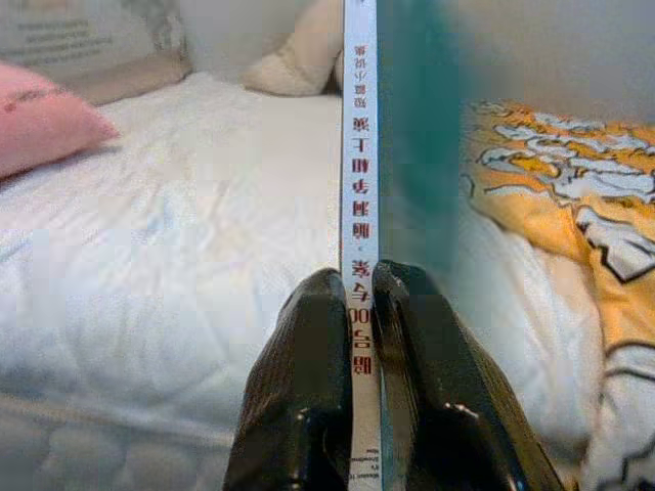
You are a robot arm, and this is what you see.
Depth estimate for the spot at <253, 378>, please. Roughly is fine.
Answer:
About 3 in.
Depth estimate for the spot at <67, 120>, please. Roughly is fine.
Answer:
About 23 in.
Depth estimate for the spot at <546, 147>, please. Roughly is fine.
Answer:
About 36 in.
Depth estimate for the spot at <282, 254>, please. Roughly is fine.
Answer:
About 18 in.
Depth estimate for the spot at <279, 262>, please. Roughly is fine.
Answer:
About 17 in.
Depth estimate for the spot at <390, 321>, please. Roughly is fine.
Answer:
About 3 in.
